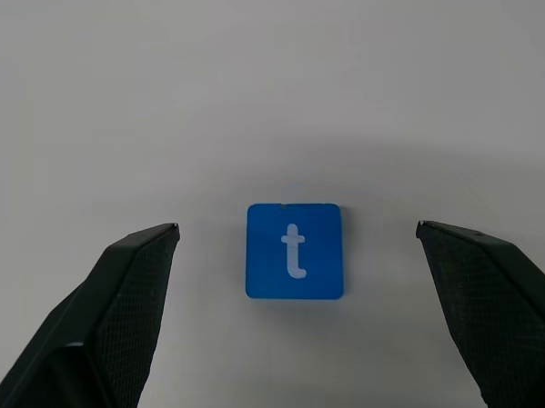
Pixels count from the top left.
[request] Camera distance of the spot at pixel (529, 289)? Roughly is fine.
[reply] 6 centimetres
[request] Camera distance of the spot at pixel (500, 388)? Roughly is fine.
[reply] 7 centimetres
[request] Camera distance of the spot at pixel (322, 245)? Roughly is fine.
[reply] 12 centimetres
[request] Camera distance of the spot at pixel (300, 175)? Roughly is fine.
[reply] 14 centimetres
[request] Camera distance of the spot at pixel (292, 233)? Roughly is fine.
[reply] 12 centimetres
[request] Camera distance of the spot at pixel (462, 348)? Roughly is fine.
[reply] 8 centimetres
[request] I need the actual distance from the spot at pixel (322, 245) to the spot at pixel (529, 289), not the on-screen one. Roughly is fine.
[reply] 6 centimetres
